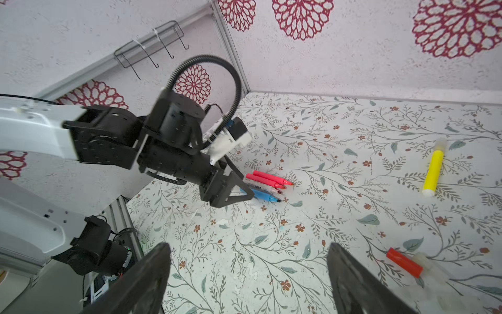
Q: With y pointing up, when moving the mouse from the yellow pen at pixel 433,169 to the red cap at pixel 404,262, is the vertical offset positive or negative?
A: negative
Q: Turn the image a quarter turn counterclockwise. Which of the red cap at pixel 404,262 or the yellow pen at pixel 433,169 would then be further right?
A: the red cap
